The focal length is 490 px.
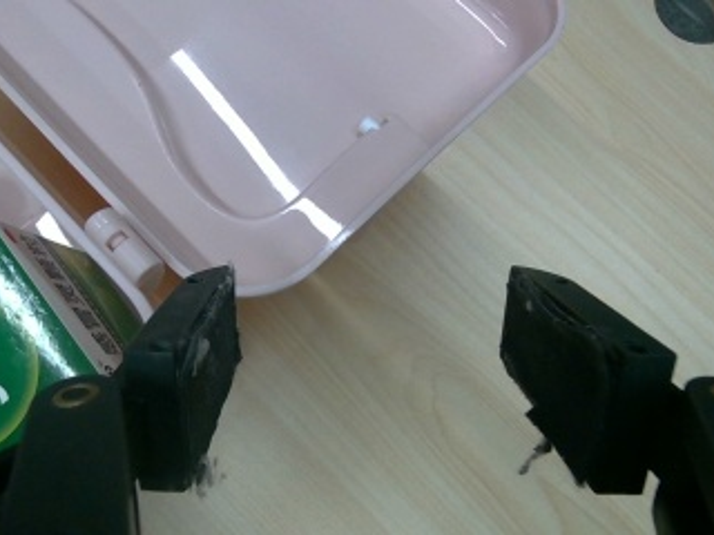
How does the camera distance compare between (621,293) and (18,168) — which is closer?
(18,168)

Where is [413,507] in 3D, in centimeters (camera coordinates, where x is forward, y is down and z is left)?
(23.2, 11.4, -2.7)

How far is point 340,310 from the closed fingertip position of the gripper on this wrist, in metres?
0.13

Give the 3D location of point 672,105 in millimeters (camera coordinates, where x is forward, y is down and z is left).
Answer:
(274, -88, -172)

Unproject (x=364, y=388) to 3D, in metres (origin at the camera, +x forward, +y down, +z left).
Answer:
(0.239, 0.060, -0.003)

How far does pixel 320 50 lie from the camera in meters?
0.17

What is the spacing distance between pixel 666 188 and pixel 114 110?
268 mm

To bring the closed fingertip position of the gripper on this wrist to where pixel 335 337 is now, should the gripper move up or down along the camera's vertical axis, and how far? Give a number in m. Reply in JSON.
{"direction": "down", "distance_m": 0.029}

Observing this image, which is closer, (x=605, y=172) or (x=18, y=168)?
(x=18, y=168)

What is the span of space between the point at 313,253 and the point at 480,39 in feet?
0.34

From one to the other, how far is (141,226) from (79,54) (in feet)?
0.23

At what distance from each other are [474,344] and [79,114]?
19.6cm

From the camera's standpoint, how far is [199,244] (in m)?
0.13

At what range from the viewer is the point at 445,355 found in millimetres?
244

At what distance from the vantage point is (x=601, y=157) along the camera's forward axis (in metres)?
0.27

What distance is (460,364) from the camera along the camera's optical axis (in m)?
0.24

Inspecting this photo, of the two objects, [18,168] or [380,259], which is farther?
[380,259]

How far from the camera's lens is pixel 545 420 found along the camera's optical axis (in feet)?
0.28

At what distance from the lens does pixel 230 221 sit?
13.8 centimetres

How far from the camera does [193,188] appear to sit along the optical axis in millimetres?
140

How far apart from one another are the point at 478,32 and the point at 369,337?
0.14 metres

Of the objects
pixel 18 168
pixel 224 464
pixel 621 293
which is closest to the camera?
pixel 18 168

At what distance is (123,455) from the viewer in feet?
0.18

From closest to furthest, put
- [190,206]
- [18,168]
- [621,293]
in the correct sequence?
[18,168], [190,206], [621,293]

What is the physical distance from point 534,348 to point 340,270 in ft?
0.53

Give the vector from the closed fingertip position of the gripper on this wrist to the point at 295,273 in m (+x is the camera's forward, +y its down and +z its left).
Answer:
(0.013, -0.005, 0.018)

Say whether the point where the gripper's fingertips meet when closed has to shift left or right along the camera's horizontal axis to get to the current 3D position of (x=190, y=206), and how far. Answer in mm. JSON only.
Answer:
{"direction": "left", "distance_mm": 50}
